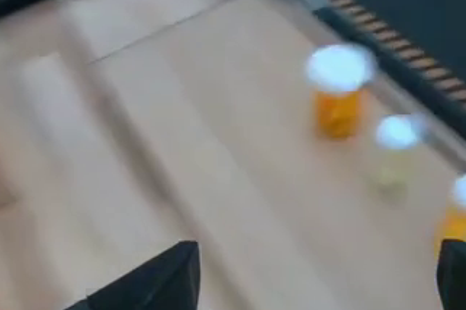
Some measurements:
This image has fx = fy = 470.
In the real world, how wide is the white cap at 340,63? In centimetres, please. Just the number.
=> 4.9
